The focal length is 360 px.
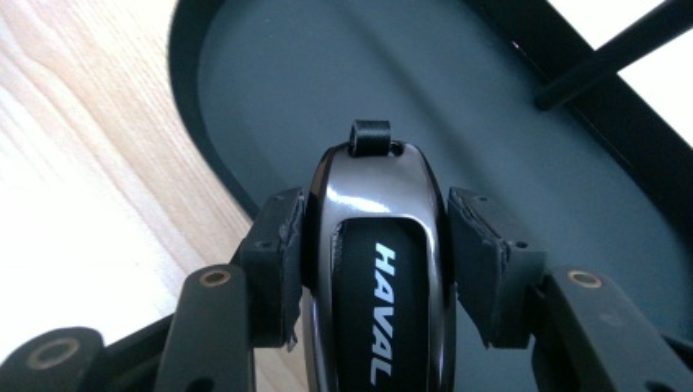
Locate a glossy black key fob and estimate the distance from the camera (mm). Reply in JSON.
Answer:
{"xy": [371, 270], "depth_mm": 87}

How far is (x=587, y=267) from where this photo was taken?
16.7 cm

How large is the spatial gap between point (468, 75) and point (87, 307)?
0.704 ft

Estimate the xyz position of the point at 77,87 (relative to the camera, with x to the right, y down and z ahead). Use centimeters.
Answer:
(-13.4, -5.5, 17.6)

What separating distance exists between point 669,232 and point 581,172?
0.050 m

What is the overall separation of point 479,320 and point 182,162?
5.92 inches

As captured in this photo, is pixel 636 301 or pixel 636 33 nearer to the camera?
pixel 636 33

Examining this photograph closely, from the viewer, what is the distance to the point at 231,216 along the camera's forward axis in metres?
0.169

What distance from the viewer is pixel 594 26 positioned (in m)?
0.183

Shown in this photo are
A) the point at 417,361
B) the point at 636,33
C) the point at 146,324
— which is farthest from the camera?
the point at 146,324

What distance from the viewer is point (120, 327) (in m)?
0.163

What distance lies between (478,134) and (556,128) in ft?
0.130

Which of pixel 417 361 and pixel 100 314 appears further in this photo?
pixel 100 314

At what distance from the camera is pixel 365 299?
0.086 metres

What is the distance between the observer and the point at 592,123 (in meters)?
0.173

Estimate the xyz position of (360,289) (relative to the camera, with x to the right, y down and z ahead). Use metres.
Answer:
(0.004, 0.023, 0.086)

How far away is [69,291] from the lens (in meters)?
0.164

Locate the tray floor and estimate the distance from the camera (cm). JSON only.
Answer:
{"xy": [270, 74], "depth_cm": 17.8}

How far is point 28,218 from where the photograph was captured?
168mm
